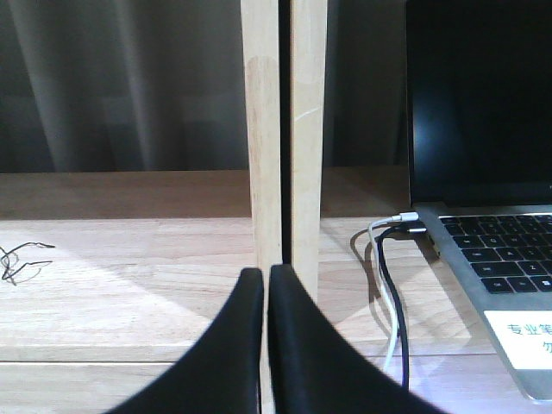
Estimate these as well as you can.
quick q: the spot at pixel 493,344 under 70 cm from the cam? (Y/N) -> Y
Give the 3D distance separating the spot at pixel 465,183 and the spot at pixel 285,178. -> Roughly 27.4 cm in a straight line.
Please tell me the depth of the spot at pixel 477,286 as seen from the camera. -> Approximately 33.9 cm.
Determine whether the spot at pixel 465,183 is positioned farther from the camera than the spot at pixel 257,78. (Y/N) -> Y
How much larger is the depth of the spot at pixel 405,342 than that of the spot at pixel 285,178? -> by 4.7 cm
